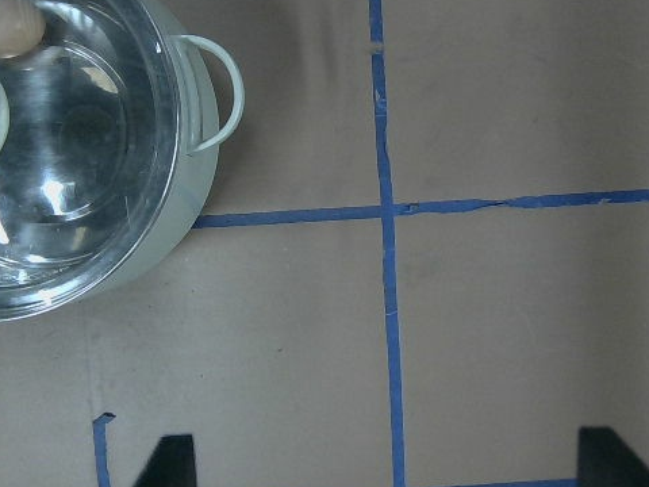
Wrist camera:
The depth of the surface at (285, 61) is 49 centimeters.
The surface at (273, 384) and the surface at (285, 61) sit about 26 centimeters from each other.
The z-distance from the camera to the surface at (273, 384) is 52 centimeters.
The depth at the surface at (202, 207) is 50 centimeters.
